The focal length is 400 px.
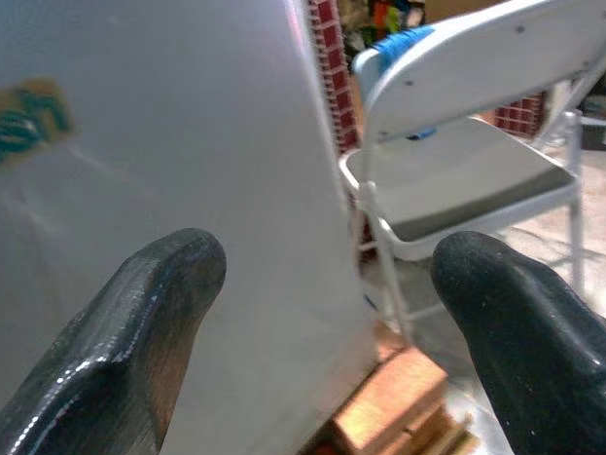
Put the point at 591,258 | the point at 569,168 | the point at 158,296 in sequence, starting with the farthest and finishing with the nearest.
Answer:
the point at 591,258
the point at 569,168
the point at 158,296

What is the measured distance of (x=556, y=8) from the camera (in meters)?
0.50

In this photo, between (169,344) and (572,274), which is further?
(572,274)

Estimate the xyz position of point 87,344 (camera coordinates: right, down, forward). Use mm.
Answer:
(-33, 18, 59)

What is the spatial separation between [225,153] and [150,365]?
0.35m

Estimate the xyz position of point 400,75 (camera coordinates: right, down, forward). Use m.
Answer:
(0.128, -0.201, 0.519)

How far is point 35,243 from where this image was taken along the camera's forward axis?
11.87 inches

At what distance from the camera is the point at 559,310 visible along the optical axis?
0.209 ft

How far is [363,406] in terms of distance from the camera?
733mm

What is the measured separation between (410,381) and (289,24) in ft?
2.12

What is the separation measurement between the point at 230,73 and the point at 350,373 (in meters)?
0.55

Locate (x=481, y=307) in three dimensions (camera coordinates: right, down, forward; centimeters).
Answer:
(3.7, 1.7, 8.3)

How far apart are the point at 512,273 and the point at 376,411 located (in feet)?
2.40

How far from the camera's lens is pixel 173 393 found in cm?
7.7

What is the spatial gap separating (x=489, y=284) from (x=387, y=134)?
576 millimetres

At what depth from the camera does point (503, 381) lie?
75mm

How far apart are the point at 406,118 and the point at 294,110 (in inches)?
9.30

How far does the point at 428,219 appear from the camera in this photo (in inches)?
29.76

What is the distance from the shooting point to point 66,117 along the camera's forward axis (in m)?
0.29

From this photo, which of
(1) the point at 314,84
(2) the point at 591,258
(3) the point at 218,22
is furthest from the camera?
(2) the point at 591,258

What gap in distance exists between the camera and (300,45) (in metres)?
0.42

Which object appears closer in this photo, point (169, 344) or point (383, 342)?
point (169, 344)

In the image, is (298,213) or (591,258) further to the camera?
(591,258)
